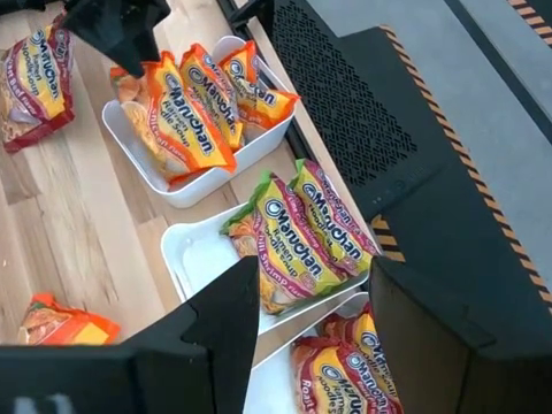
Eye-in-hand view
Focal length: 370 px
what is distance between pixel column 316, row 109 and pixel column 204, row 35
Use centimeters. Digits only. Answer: 35.2
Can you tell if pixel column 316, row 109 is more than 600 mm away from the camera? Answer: Yes.
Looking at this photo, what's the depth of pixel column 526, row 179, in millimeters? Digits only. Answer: 1445
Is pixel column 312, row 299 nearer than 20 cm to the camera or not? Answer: No.
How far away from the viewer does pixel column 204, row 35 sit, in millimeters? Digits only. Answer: 559
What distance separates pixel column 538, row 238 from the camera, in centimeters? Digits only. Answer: 136.7
